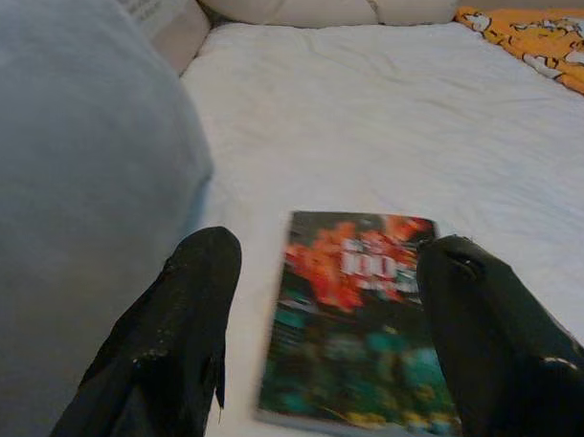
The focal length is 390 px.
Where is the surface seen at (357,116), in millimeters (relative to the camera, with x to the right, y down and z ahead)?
(101, -157, 597)

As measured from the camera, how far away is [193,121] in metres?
0.356

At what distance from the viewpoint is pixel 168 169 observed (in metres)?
0.282

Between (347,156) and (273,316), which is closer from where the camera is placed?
(273,316)

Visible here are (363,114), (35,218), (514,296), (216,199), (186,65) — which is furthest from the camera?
(186,65)

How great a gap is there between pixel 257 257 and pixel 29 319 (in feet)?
0.646

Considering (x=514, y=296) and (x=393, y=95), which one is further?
(x=393, y=95)

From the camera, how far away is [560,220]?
404mm

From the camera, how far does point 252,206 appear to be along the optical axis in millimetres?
404

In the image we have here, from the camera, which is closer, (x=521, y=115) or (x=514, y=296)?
(x=514, y=296)

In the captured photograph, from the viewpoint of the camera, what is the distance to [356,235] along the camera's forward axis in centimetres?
36.3

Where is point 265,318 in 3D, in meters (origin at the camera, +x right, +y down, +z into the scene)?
(-0.020, 0.076, 0.295)

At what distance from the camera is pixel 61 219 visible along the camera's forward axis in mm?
185

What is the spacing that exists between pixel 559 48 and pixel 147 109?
0.983 meters

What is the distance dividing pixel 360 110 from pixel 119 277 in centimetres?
49.0

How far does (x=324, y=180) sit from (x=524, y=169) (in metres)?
0.258

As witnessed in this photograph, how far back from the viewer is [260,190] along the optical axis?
1.399 feet

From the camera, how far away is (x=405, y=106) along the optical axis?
2.064 feet

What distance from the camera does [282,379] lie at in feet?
0.850

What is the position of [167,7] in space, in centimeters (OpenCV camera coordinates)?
(-24.9, -42.2, 77.8)

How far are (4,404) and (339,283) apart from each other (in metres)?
0.227

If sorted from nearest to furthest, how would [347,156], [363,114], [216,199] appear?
[216,199], [347,156], [363,114]

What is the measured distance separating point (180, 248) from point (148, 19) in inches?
28.71
